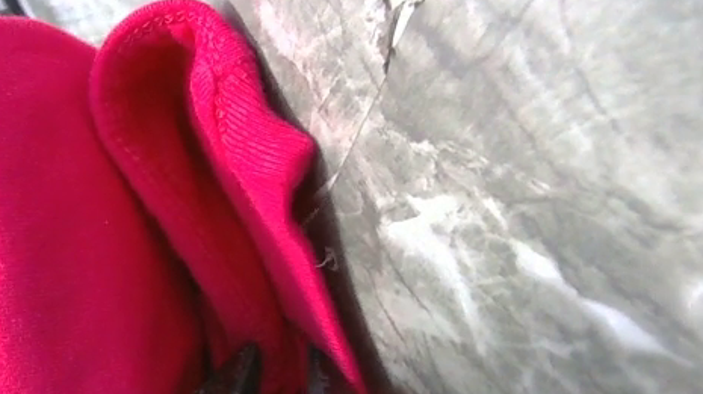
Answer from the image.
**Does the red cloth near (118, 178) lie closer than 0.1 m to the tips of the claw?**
Yep.

